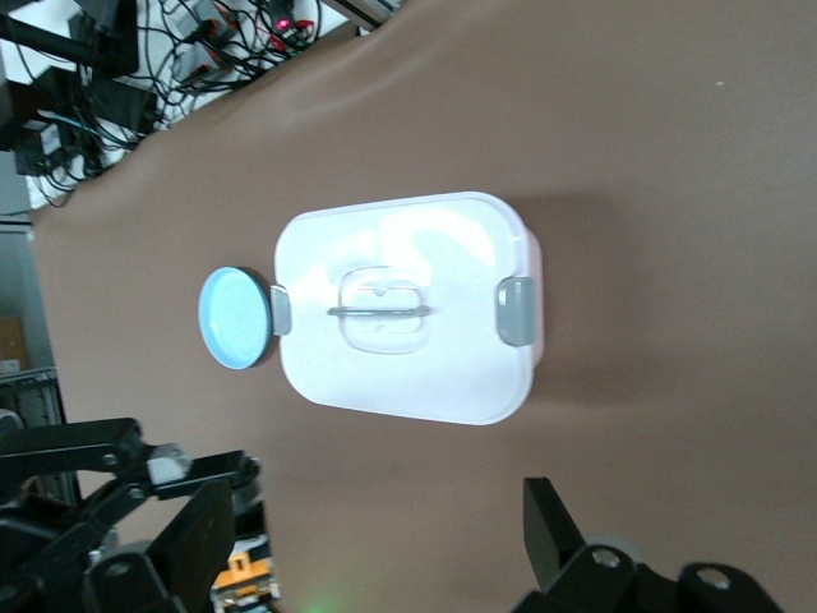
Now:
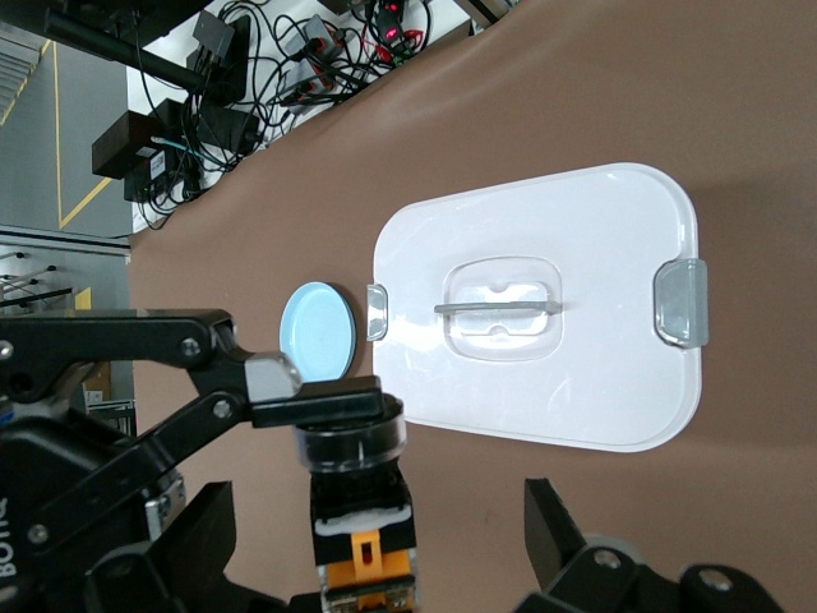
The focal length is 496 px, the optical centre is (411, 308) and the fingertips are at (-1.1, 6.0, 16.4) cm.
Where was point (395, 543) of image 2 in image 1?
[258, 555]
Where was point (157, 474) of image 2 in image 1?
[97, 537]
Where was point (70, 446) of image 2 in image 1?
[33, 523]
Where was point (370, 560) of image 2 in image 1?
[243, 568]
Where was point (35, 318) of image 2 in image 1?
out of view
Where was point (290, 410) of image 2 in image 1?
[182, 487]
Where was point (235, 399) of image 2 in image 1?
[143, 485]
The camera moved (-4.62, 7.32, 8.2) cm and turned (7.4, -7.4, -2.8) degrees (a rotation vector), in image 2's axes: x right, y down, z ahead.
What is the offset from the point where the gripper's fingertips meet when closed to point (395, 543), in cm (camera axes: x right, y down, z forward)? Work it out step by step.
In image 1: (258, 555)
Lens distortion: small
Corrected for the turn = (258, 555) rotated by (-7.4, 7.4, 2.8) degrees = (303, 624)
Disparity in x = 303 - 395 = -92 px
Pixels from centre = 303 - 411 = -108 px
Depth = (focal length × move right - pixels from centre × move ahead) / disparity = (496 × (-4.62) - (-108) × 8.2) / (-92) = (-2291.52 - (-885.6)) / (-92) = -1405.92 / (-92) = 15.3 cm
Right of the camera = (x - centre x) × depth / focal length = (395 - 411) × 15.3 / 496 = -0.5 cm
Down from the camera = (y - centre y) × depth / focal length = (543 - 308) × 15.3 / 496 = 7.2 cm
Offset = (right, down, depth) - fingertips = (-0.5, 7.2, 15.3) - (-1.1, 6.0, 16.4) = (0.6, 1.2, -1.1) cm
Would closing now pinch that exact spot? maybe
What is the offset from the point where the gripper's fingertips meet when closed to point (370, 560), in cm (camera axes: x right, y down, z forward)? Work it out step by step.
In image 1: (243, 568)
Lens distortion: small
Corrected for the turn = (243, 568) rotated by (-7.4, 7.4, 2.8) degrees = (287, 636)
Disparity in x = 287 - 370 = -83 px
Pixels from centre = 287 - 411 = -124 px
Depth = (focal length × move right - pixels from centre × move ahead) / disparity = (496 × (-4.62) - (-124) × 8.2) / (-83) = (-2291.52 - (-1016.8)) / (-83) = -1274.72 / (-83) = 15.4 cm
Right of the camera = (x - centre x) × depth / focal length = (370 - 411) × 15.4 / 496 = -1.3 cm
Down from the camera = (y - centre y) × depth / focal length = (560 - 308) × 15.4 / 496 = 7.8 cm
Offset = (right, down, depth) - fingertips = (-1.3, 7.8, 15.4) - (-1.1, 6.0, 16.4) = (-0.2, 1.8, -1.0) cm
Would closing now pinch that exact spot? maybe
